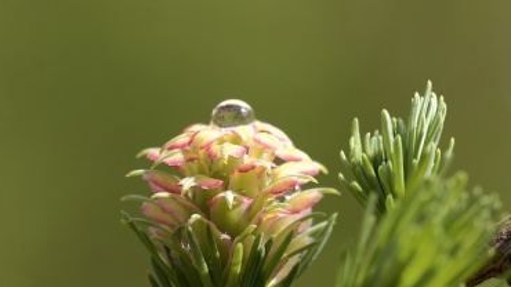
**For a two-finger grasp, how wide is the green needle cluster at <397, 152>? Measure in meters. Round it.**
0.01

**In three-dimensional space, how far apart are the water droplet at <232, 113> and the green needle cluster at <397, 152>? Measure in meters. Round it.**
0.02

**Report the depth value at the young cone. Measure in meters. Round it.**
0.13

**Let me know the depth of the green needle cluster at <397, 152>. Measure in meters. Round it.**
0.13

